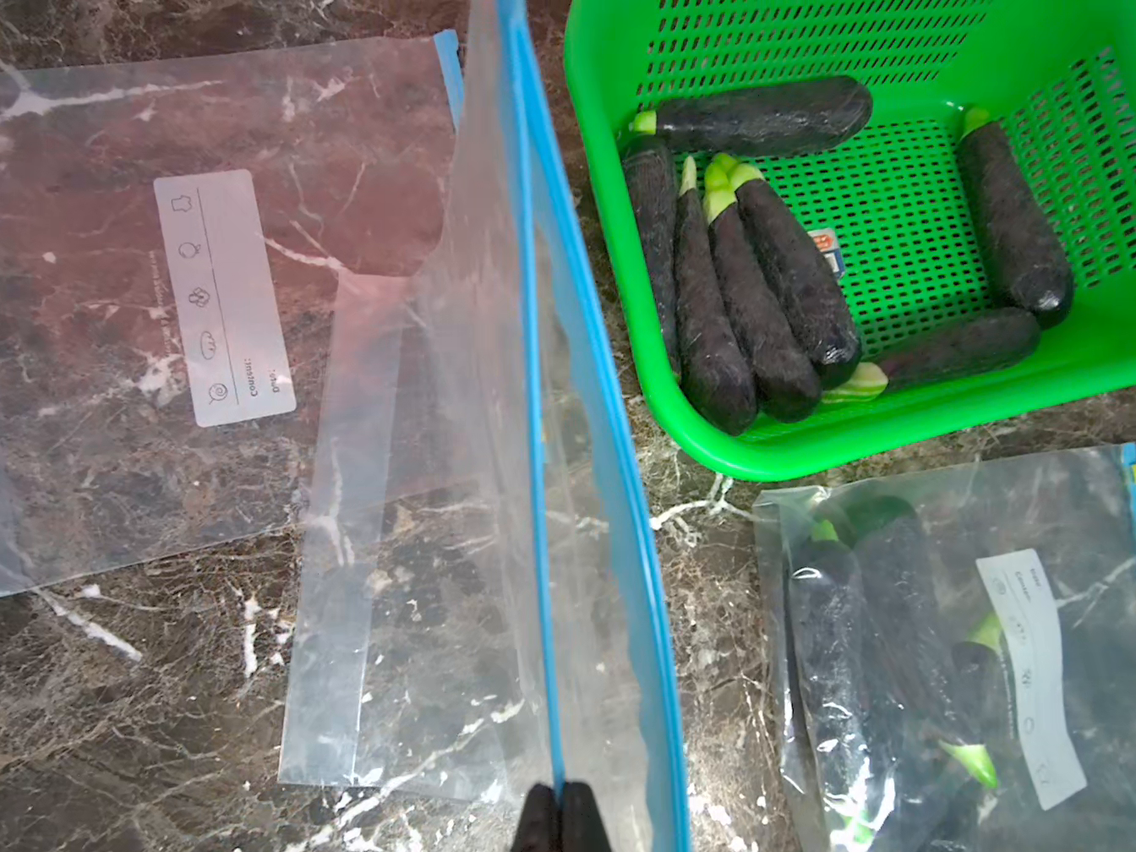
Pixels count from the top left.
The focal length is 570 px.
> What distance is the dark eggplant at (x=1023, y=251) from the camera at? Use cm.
Somewhere near 39.1cm.
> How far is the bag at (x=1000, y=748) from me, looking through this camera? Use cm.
Somewhere near 34.7cm.
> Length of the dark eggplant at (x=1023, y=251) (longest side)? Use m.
close to 0.148m
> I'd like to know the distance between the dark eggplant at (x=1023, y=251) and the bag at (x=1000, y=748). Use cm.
Somewhere around 31.0cm.
